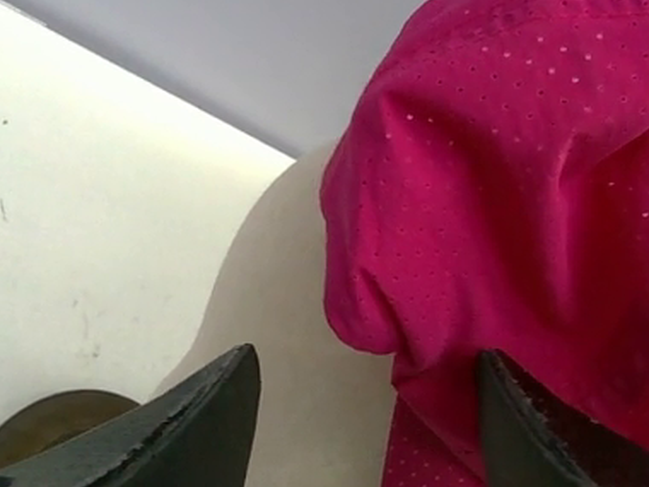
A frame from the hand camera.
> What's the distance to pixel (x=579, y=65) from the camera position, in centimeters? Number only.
12.2
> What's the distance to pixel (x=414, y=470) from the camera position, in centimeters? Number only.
16.9
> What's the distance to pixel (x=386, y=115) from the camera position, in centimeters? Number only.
13.0
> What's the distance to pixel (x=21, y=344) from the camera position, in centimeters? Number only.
52.2
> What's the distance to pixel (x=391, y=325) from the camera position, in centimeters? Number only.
13.5
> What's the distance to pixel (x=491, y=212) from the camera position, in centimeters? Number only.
13.5
